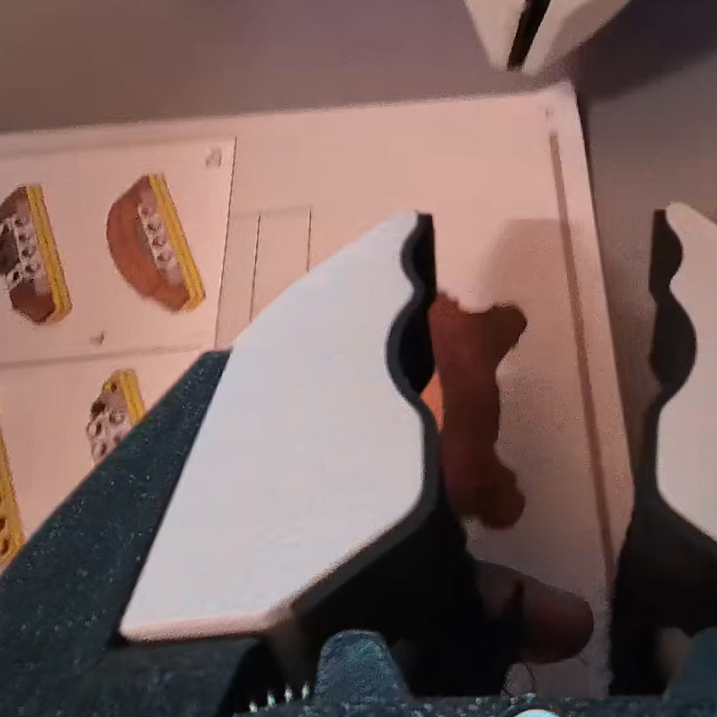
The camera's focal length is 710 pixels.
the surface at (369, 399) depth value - 9 centimetres
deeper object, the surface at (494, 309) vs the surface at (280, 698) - the surface at (494, 309)
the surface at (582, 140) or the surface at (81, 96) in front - the surface at (582, 140)
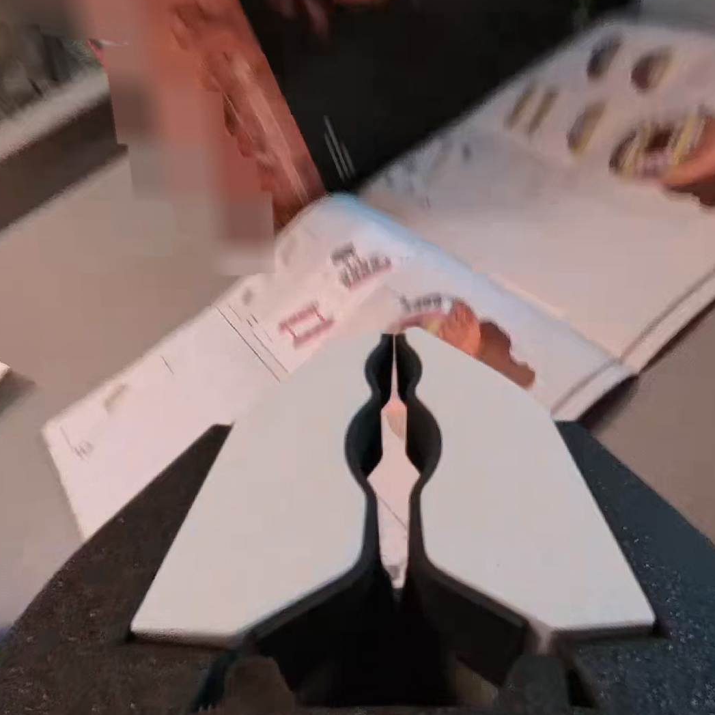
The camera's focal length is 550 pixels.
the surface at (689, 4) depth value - 31 centimetres
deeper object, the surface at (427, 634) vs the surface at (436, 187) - the surface at (436, 187)
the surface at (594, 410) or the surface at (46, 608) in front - the surface at (46, 608)
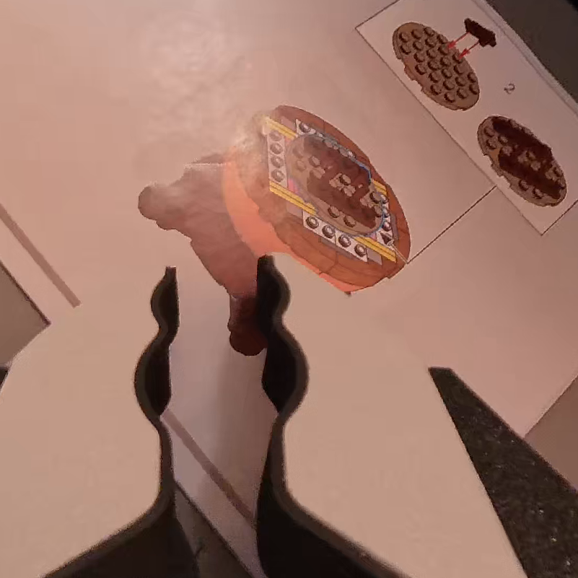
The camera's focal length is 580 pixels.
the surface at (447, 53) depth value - 20 centimetres
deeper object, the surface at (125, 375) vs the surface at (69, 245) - the surface at (69, 245)
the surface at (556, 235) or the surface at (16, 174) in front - the surface at (16, 174)
